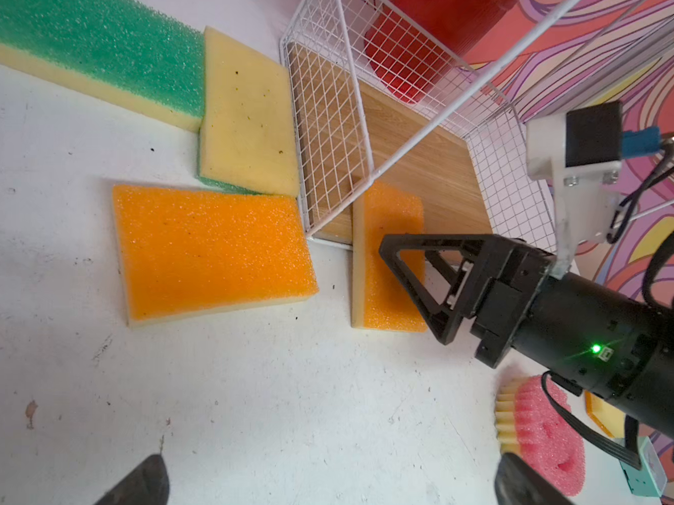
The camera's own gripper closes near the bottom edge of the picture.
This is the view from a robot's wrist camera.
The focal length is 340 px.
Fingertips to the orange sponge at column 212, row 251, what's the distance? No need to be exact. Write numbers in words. fourteen centimetres
